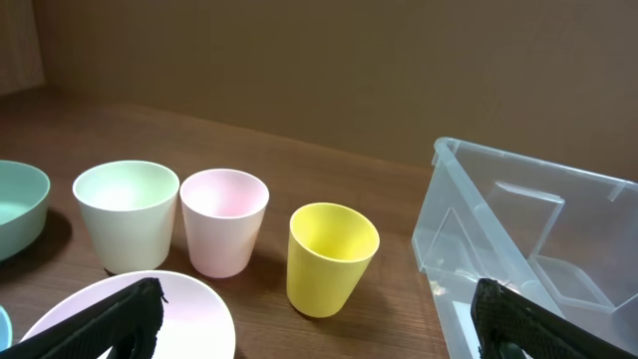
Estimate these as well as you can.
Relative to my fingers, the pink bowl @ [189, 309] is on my left.
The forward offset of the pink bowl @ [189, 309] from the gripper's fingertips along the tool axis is 10 centimetres.
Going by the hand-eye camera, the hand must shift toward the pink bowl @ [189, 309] down.
